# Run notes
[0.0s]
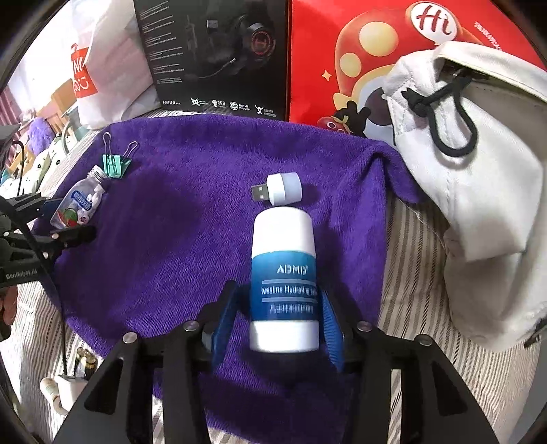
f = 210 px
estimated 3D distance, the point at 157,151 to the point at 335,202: 18.8 cm
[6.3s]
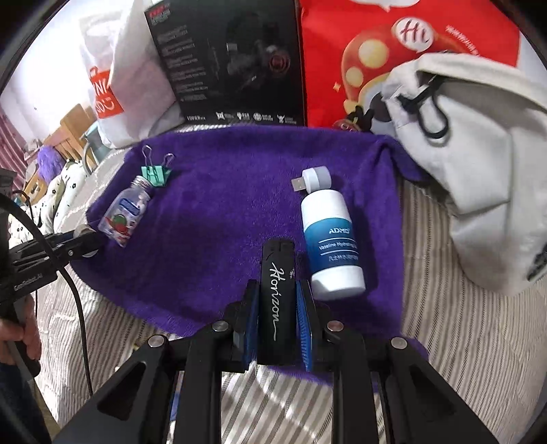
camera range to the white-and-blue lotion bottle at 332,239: 13.0 cm
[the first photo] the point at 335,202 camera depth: 14.6 cm
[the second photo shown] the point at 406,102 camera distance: 10.5 cm
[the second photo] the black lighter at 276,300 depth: 10.9 cm
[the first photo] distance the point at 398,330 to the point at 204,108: 30.8 cm
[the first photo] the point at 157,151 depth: 19.0 cm
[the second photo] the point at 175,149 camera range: 24.1 cm
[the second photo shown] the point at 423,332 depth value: 12.2 cm
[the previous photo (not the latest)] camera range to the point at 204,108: 22.5 cm
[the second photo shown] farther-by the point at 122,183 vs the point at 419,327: 9.5 cm
